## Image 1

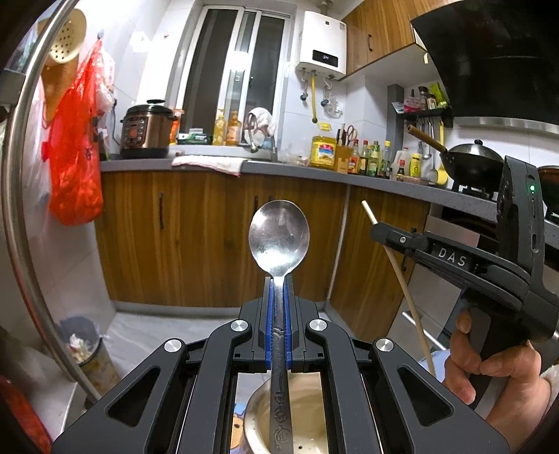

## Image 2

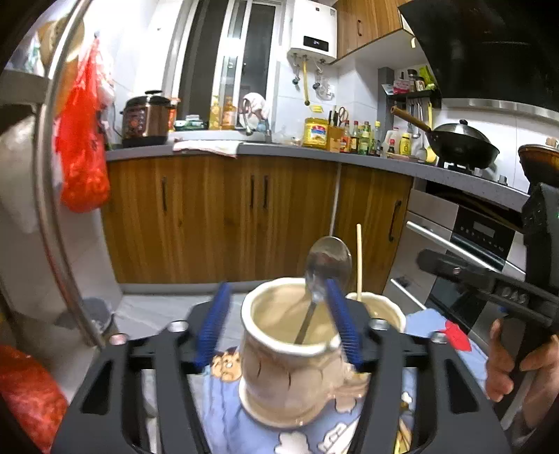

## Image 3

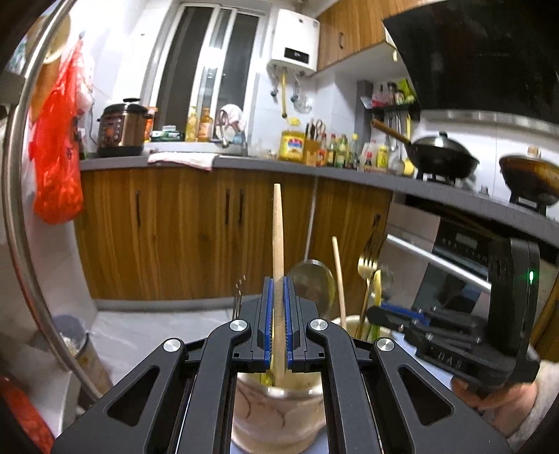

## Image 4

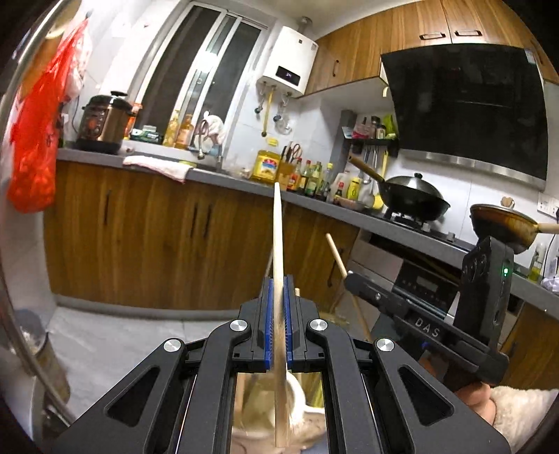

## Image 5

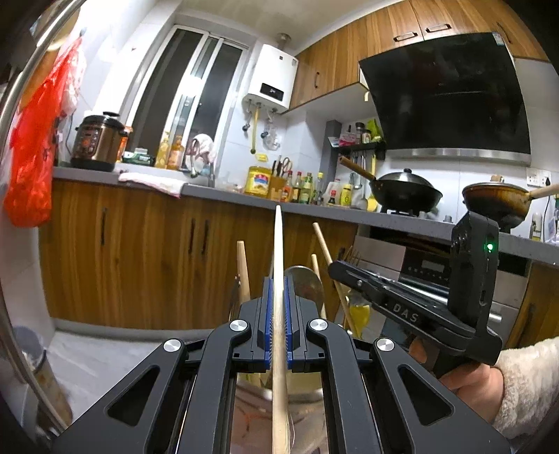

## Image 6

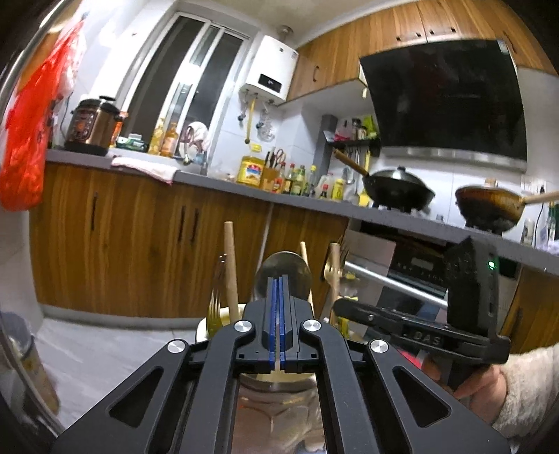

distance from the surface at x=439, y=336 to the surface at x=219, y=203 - 0.933 meters
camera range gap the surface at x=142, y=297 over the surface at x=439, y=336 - 0.702 meters
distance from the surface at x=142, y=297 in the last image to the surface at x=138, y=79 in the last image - 1.485 meters
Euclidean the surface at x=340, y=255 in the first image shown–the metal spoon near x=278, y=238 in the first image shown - 0.962 meters
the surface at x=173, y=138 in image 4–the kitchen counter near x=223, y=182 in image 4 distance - 0.690 meters
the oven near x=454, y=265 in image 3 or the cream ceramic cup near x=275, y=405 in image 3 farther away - the oven
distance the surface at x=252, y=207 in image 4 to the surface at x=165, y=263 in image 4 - 0.483 meters
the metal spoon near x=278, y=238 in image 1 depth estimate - 0.143 meters
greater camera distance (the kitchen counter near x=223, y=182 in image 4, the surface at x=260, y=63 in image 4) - the surface at x=260, y=63 in image 4
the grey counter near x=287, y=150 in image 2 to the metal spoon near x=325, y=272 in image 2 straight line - 0.839 meters
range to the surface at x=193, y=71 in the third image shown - 1.189 meters
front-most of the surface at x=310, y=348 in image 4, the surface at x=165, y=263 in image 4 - the surface at x=310, y=348 in image 4
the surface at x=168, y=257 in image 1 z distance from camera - 0.856 meters
